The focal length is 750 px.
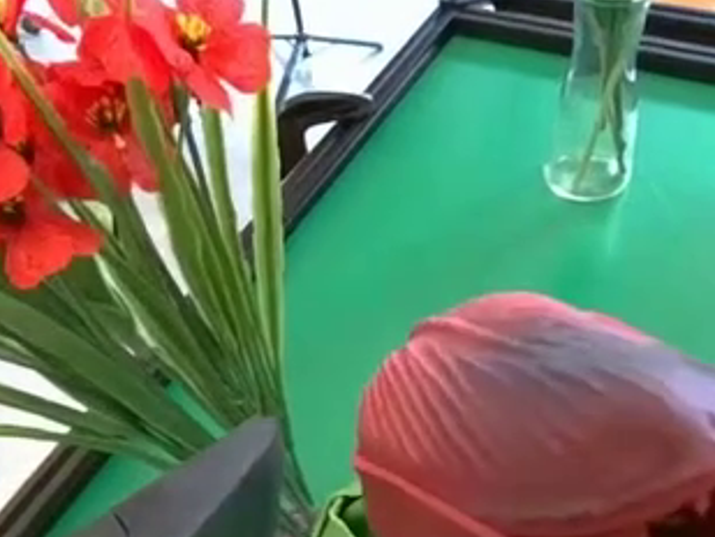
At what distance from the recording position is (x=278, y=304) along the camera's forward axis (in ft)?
0.748

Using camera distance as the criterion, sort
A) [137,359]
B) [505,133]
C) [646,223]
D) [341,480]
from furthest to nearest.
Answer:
[505,133] → [646,223] → [341,480] → [137,359]

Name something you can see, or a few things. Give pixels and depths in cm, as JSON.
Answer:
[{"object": "dark red bud", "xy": [600, 505], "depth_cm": 6.0}]

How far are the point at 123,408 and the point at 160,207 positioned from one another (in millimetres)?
65

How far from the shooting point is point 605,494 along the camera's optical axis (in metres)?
0.060

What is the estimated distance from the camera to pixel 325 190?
0.546 metres

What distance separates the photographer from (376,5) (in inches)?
94.88

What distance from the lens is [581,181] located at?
0.503m

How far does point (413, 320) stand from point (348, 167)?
156 millimetres

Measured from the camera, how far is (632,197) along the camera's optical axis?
1.658ft

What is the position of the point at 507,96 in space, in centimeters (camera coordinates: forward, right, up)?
(59.9, 11.9, 13.5)

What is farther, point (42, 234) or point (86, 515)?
point (86, 515)

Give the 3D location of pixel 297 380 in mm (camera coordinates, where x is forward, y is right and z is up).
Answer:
(435, -35, -66)

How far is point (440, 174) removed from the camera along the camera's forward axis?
0.544 metres

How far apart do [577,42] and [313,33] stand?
6.563ft

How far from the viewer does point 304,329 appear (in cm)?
46.1

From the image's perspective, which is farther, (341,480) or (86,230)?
(341,480)
